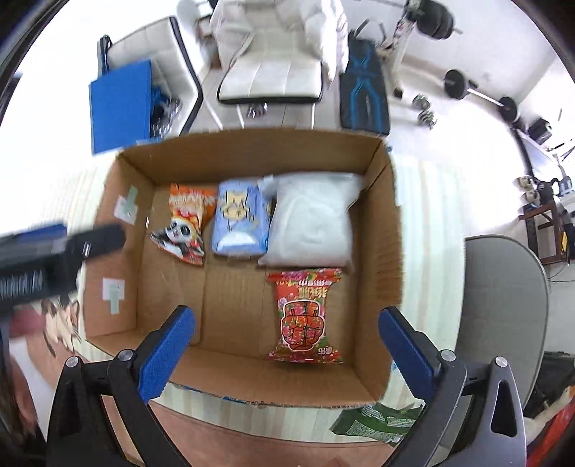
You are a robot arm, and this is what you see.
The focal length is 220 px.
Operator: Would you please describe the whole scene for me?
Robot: An open cardboard box holding a few colourful packets and a pale plastic-wrapped item sits in the middle of the view. Blue gripper fingers reach in from the bottom edge. Chairs and exercise weights can be seen in the room behind the box.
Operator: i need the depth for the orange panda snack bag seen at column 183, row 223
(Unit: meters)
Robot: 0.259
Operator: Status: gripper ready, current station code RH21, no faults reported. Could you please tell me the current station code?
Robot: It is RH21.
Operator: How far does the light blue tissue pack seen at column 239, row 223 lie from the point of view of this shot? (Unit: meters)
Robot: 0.260
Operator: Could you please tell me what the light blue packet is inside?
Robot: The light blue packet is inside an open cardboard box.
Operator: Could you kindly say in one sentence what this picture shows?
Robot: The picture shows a gripper's view of an open cardboard box with several packets in it, in a room with chairs and weights.
